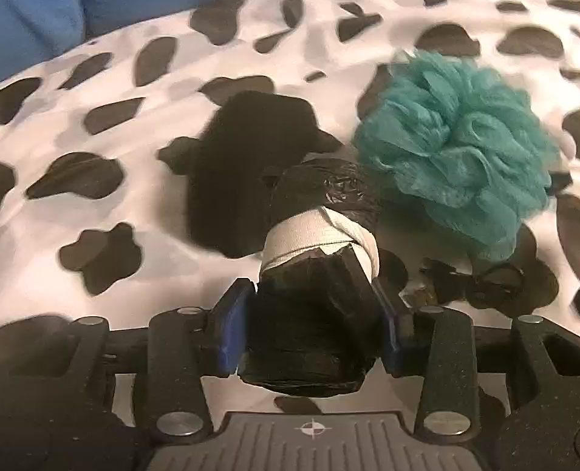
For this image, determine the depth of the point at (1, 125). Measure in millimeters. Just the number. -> 404
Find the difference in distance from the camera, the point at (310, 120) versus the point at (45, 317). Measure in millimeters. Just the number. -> 65
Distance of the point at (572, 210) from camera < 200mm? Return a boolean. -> false
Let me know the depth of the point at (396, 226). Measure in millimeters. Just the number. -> 288
